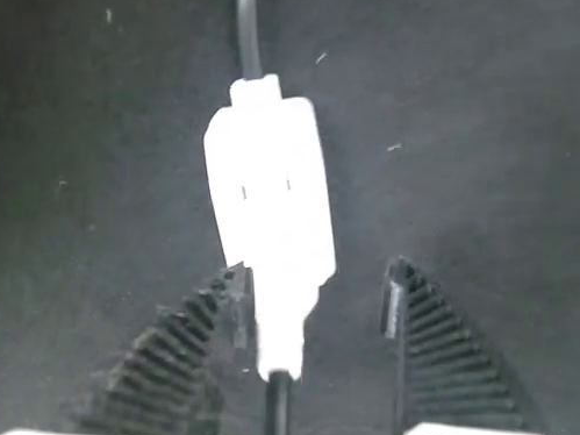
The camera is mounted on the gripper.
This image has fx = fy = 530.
<question>Kindly provide the distance between the smooth white plug at x=269, y=190 and point x=23, y=393.</question>
<answer>0.123 metres.</answer>
<question>Need depth of the smooth white plug at x=269, y=190 from the camera.</question>
<answer>0.136 metres.</answer>
<question>Tell me the depth offset from point x=428, y=312 to point x=307, y=428.</question>
<answer>0.086 metres.</answer>
<question>Measured from the camera, is point x=23, y=393 farther than point x=203, y=62?</question>
<answer>Yes.</answer>
<question>point x=241, y=141 further than 0.1 metres from cam</question>
<answer>Yes.</answer>
<question>Estimate the camera's range to point x=382, y=107.</question>
<answer>0.146 metres.</answer>
<question>Report the depth value at point x=422, y=434.</question>
<answer>0.077 metres.</answer>
